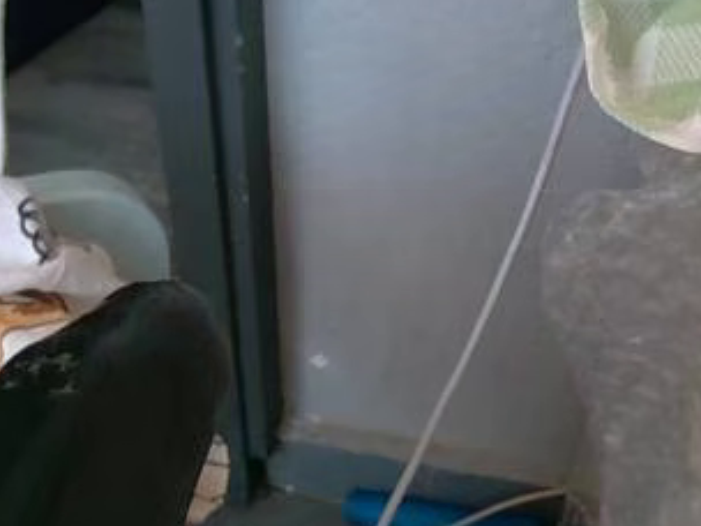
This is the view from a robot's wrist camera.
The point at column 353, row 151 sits 821 millimeters from the camera.
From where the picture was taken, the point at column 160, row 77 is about 769 millimeters away.
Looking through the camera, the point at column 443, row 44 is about 742 millimeters away.
